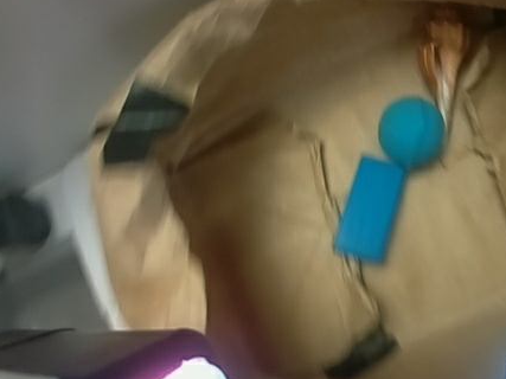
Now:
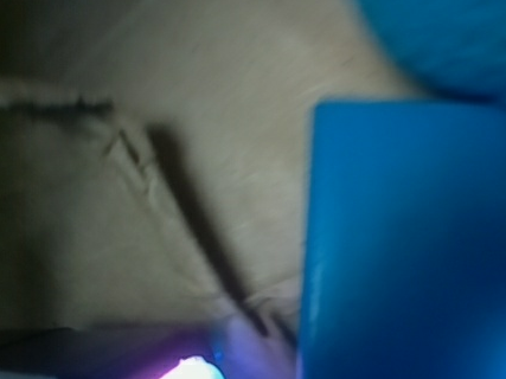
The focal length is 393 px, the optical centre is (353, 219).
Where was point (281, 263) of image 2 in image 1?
[341, 188]
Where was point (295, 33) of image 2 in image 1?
[364, 131]
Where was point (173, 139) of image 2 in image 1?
[323, 147]
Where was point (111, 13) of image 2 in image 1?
[317, 107]
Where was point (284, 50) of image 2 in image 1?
[360, 135]
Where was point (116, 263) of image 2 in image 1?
[299, 174]
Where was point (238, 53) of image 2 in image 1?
[347, 131]
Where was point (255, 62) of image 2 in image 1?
[351, 135]
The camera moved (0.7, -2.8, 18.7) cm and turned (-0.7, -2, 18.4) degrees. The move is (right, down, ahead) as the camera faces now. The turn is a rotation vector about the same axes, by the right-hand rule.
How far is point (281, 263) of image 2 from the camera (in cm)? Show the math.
Match in image 1: (341, 188)
Lens distortion: small
Without the rotation = (341, 188) rotated by (0.7, 2, -18.4) degrees = (345, 186)
Parallax in y = 186 − 263 = -77 px
Pixels from centre = 186 − 219 = -33 px
Depth = (focal length × move down − pixels from centre × move ahead) / parallax = (393 × (-2.8) − (-33) × 18.7) / (-77) = (-1100.4 − (-617.1)) / (-77) = -483.3 / (-77) = 6.3 cm
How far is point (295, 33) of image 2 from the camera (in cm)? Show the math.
Match in image 1: (364, 131)
Lens distortion: small
Without the rotation = (364, 131) rotated by (0.7, 2, -18.4) degrees = (348, 125)
Parallax in y = 125 − 33 = 92 px
Pixels from centre = 125 − 219 = -94 px
Depth = (focal length × move down − pixels from centre × move ahead) / parallax = (393 × (-2.8) − (-94) × 18.7) / 92 = (-1100.4 − (-1757.8)) / 92 = 657.4 / 92 = 7.1 cm
